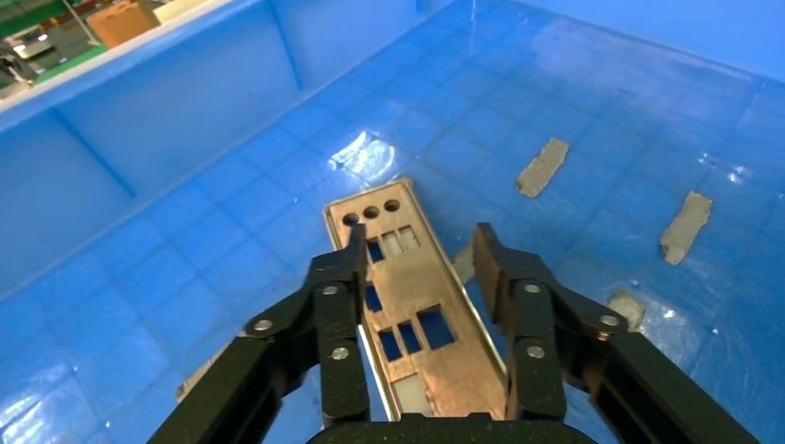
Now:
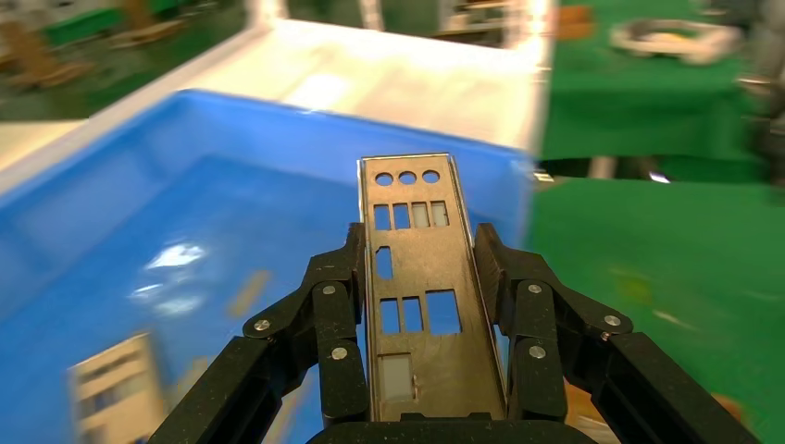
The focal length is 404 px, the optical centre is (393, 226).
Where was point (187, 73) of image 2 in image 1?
out of view
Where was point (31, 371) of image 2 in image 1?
[259, 203]
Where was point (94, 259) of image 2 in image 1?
[322, 96]
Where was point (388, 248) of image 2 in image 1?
moved
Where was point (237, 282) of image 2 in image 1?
[497, 158]
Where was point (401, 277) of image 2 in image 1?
moved
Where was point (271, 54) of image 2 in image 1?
out of view
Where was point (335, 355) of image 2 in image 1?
on the gripper
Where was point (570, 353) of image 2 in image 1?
on the gripper
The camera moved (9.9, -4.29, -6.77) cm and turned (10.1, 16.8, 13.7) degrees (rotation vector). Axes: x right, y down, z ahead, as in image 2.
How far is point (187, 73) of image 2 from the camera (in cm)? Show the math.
Match in image 1: out of view, so can't triangulate
Estimated depth ≈ 55.3 cm
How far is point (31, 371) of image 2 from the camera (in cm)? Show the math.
Match in image 1: (259, 203)
Lens distortion: small
Corrected for the turn = (259, 203) rotated by (-10.1, -16.8, -13.7) degrees = (114, 331)
Parallax in x = 114 - 31 = 83 px
Pixels from centre = 114 - 393 = -279 px
Depth = (focal length · move right - pixels from centre · move ahead) / parallax = (404 · 9.9 - (-279) · (-6.77)) / 83 = (3999.6 - 1888.83) / 83 = 2110.77 / 83 = 25.4 cm
